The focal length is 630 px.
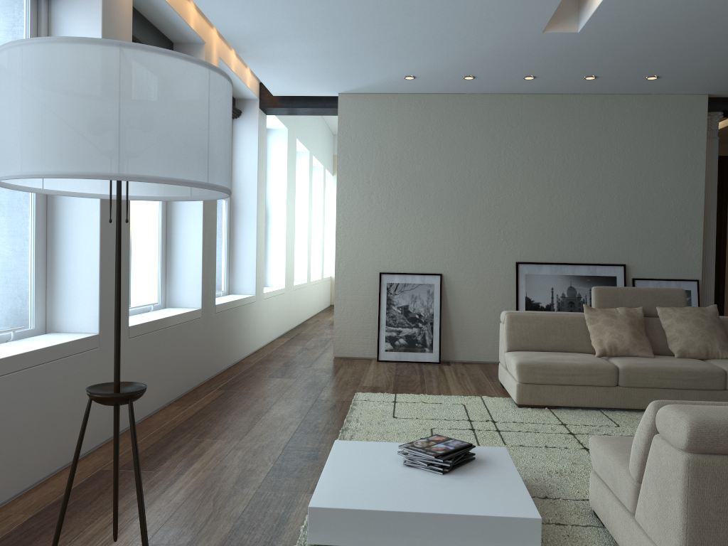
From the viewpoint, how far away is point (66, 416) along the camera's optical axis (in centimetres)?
339

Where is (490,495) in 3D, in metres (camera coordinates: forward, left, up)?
(2.62, -0.53, -0.92)

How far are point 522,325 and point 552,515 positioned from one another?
2.72 metres

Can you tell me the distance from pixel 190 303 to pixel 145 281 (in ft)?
1.72

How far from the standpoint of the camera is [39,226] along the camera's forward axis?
366 centimetres

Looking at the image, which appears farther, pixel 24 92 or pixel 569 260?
pixel 569 260

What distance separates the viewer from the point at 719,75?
6120mm

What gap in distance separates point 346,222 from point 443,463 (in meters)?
4.53

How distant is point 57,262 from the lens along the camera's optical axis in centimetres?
373

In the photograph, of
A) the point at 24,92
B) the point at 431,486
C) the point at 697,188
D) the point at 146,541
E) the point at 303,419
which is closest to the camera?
the point at 24,92

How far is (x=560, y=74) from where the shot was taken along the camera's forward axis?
6.21m

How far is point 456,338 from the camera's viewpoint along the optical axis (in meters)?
7.08

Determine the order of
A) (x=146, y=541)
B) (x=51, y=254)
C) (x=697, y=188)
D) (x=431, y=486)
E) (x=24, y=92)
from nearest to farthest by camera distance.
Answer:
(x=24, y=92), (x=146, y=541), (x=431, y=486), (x=51, y=254), (x=697, y=188)

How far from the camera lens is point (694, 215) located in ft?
22.5

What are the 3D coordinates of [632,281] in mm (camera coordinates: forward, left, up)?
(6911, -2942, -97)

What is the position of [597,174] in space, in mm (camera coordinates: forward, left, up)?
(6919, -2563, 1081)

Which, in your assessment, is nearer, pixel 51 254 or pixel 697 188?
pixel 51 254

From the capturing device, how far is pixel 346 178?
7.12m

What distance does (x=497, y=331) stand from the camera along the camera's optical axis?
704 centimetres

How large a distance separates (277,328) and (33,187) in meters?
6.78

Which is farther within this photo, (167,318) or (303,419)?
(167,318)

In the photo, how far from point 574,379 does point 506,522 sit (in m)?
2.63

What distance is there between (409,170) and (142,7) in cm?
331
